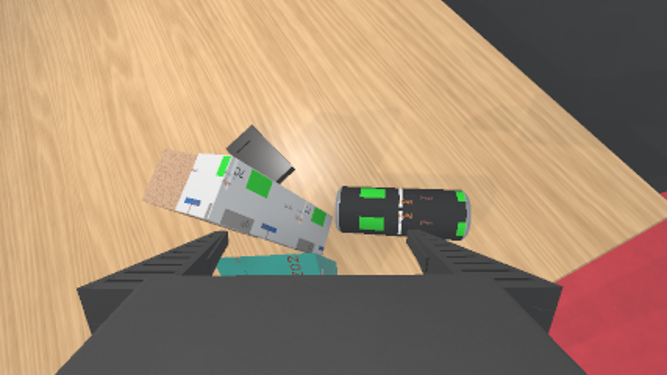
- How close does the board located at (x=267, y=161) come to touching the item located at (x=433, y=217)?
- roughly 7.6 cm
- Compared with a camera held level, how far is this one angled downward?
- roughly 70°
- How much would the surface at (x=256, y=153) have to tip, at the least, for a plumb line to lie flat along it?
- roughly 83°
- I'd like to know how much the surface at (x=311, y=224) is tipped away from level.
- roughly 71°
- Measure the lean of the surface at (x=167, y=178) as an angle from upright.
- roughly 90°
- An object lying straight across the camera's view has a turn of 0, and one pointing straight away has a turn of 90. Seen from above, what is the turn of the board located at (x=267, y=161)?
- roughly 47°
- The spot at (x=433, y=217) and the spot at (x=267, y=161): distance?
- roughly 22.1 cm
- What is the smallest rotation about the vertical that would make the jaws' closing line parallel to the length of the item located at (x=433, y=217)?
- roughly 6°
